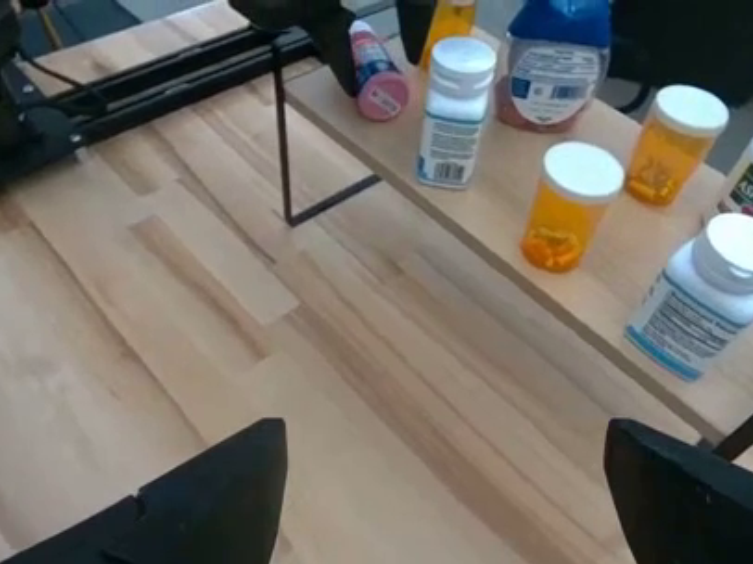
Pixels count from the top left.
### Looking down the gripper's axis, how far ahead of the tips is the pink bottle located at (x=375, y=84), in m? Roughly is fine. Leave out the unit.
0.36

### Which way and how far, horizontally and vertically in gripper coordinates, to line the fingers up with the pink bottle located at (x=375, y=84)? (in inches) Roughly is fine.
left: 1, then up: 3

